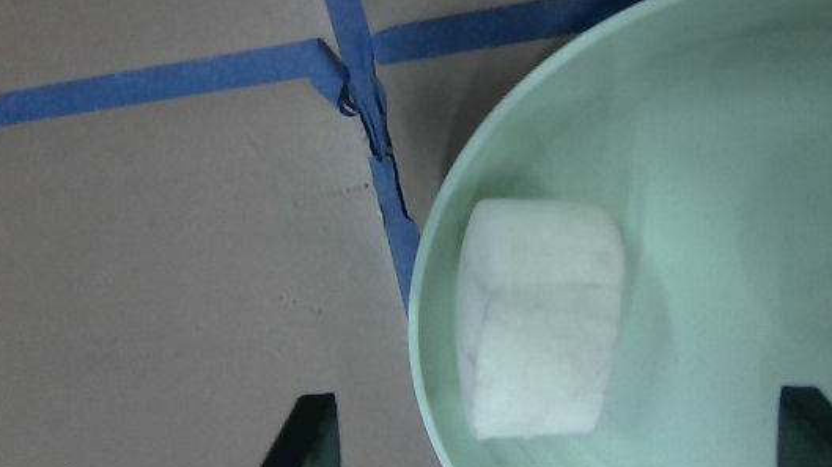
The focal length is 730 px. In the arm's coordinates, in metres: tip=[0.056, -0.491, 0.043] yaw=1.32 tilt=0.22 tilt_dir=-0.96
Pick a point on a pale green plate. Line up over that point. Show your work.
Pale green plate: pixel (773, 123)
Going straight down, the gripper lands at: (555, 392)
Offset right in the image ≈ 0.051 m
Offset up in the image ≈ 0.054 m
Image right, in the arm's axes = (cos(yaw), sin(yaw)) = (cos(1.32), sin(1.32)) = (0.248, 0.969)
Image up, in the arm's axes = (-sin(yaw), cos(yaw)) = (-0.969, 0.248)
Move = offset right × image right + offset up × image up = 0.051 × (0.248, 0.969) + 0.054 × (-0.969, 0.248) = (-0.040, 0.063) m
New position = tip + move = (0.056, -0.491) + (-0.040, 0.063) = (0.016, -0.428) m
Length of the move = √((-0.040)² + 0.063²) = 0.075 m
Lined up before moving (within 0.02 m)? 0.075 ≥ 0.02, so no
